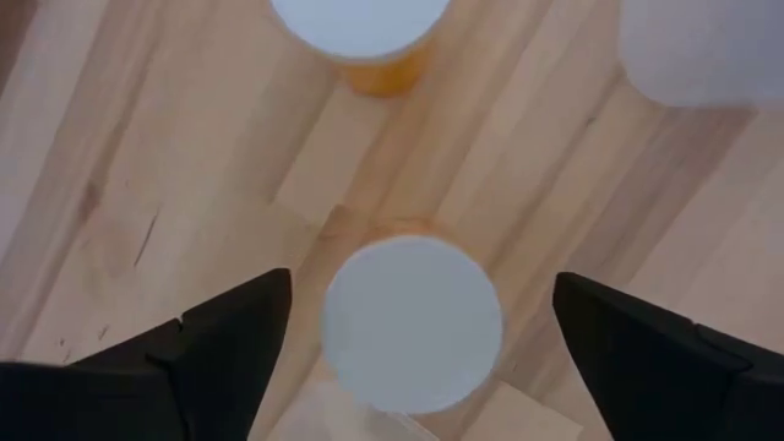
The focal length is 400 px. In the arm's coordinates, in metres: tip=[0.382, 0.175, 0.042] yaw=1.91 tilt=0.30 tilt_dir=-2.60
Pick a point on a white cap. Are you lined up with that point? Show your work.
White cap: at (412, 321)
Going straight down, the gripper lands at: (431, 293)
Gap right in the image ≈ -0.005 m
Gap up in the image ≈ -0.002 m
Image right, in the arm's axes = (cos(yaw), sin(yaw)) = (cos(1.91), sin(1.91)) = (-0.333, 0.943)
Image up, in the arm's axes = (-sin(yaw), cos(yaw)) = (-0.943, -0.333)
Move = gap right × image right + gap up × image up = -0.005 × (-0.333, 0.943) + (-0.002) × (-0.943, -0.333) = (0.004, -0.004) m
Goal = tip + move = (0.382, 0.175) + (0.004, -0.004) = (0.386, 0.171) m
Length of the move = √(0.004² + (-0.004)²) = 0.006 m
Lined up (within 0.02 m)? 0.006 < 0.02, so yes
